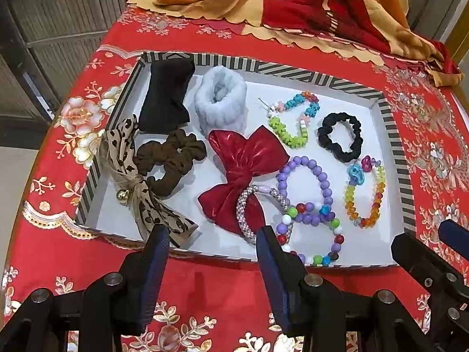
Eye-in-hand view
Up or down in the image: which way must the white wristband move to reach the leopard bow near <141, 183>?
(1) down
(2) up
1
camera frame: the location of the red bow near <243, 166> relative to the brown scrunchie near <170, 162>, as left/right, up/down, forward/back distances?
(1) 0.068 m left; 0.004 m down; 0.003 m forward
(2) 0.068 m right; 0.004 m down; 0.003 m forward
2
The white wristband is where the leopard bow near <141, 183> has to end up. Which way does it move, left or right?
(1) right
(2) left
1
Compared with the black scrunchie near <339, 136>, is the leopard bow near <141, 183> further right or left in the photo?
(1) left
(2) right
1
